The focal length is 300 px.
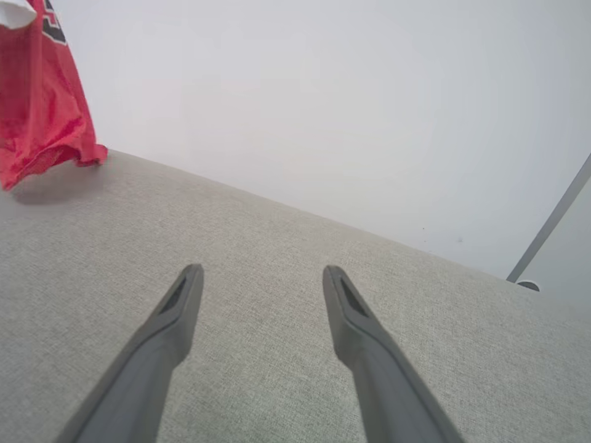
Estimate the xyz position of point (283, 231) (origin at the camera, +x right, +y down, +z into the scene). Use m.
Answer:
(-0.014, 0.012, 0.352)

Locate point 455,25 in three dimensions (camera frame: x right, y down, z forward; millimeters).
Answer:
(228, -280, 450)

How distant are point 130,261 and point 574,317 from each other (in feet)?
1.46

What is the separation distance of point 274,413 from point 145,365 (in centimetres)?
13.6

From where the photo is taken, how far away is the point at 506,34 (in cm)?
43.7

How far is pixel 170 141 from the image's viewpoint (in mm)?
692

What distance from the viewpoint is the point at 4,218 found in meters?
0.28

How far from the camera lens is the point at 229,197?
16.12 inches

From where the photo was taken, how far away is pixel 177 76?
2.030ft

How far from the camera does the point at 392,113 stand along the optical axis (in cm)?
52.4

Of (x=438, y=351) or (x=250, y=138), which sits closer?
(x=438, y=351)

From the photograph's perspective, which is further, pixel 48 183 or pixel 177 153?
pixel 177 153

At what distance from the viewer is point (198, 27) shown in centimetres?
56.2

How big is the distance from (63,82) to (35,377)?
30.8 cm

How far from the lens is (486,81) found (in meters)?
0.47

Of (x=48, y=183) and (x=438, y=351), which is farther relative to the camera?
(x=48, y=183)

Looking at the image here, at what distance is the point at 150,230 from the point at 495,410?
314mm

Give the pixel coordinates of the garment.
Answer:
[33, 117]
